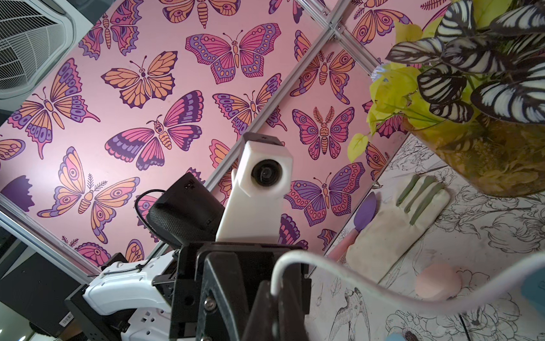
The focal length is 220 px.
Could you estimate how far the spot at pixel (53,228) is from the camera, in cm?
~64.7 centimeters.

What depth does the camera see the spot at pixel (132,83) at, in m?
~0.669 meters.

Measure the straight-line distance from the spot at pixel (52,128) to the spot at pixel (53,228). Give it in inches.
~10.8 inches.

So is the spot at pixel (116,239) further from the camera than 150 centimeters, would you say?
Nope.

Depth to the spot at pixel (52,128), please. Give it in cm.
~64.4 centimeters.

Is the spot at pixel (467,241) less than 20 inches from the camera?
Yep.

